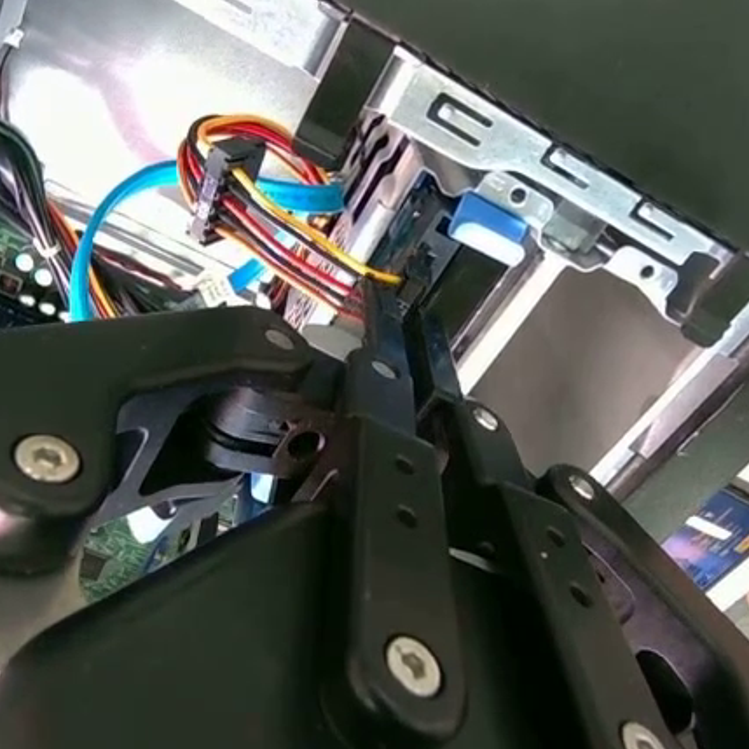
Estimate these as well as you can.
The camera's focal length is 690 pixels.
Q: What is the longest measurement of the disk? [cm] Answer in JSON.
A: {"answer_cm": 1.7}
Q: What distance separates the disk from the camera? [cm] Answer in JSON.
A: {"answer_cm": 14.6}
